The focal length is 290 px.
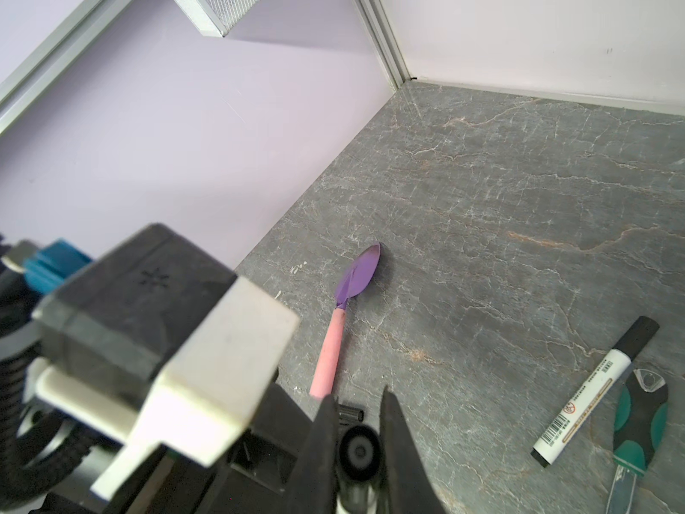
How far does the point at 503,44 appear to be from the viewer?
0.39m

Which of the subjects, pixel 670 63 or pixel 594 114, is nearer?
pixel 670 63

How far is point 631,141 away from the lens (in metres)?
0.29

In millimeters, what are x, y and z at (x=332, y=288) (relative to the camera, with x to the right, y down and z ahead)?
(-14, 43, 429)

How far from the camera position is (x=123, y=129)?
0.46m

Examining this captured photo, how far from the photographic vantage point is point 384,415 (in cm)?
8.7

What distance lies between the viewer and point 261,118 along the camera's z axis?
543 mm

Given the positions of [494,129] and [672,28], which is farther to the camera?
[494,129]

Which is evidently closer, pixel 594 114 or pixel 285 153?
pixel 594 114

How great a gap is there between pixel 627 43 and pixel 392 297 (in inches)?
14.07

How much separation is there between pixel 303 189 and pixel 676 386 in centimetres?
59.3

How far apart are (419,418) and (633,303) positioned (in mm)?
207

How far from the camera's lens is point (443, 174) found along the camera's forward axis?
412 mm

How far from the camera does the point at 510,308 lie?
28.1 centimetres

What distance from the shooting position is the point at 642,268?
9.33 inches

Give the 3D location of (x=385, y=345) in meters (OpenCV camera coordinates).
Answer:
(0.051, 0.096, 0.339)

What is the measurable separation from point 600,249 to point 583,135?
0.14 metres
